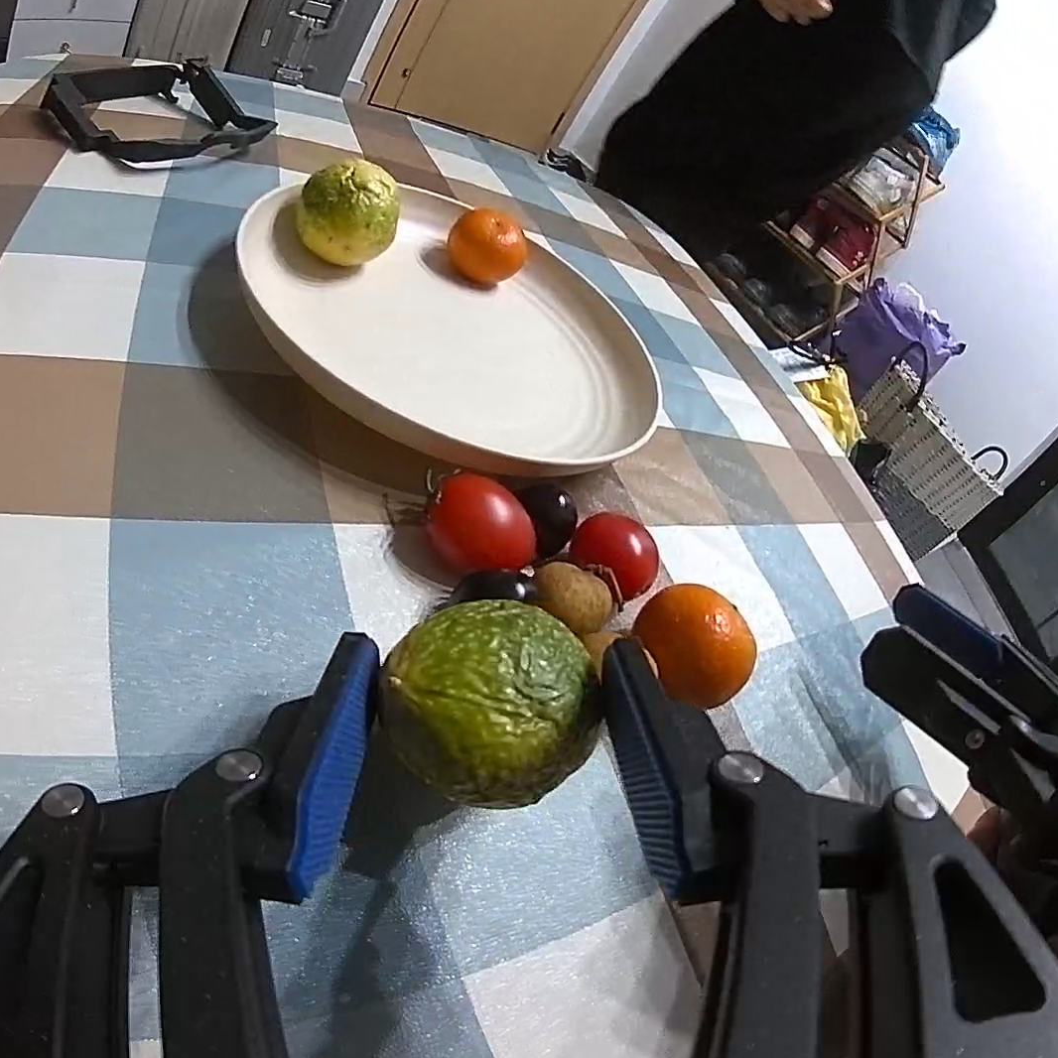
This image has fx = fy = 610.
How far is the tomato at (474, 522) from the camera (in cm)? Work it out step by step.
True size ≈ 3.6 cm
Opposite edges: (425, 525), (531, 520)
Size in the image = √((531 − 425)² + (525 − 520)²) = 106 px
Distance from the camera = focal length × true size / size in the image = 610 × 3.6 / 106 = 20.7 cm
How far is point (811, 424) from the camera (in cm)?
53.0
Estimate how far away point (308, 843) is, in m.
0.068
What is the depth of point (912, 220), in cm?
150.3
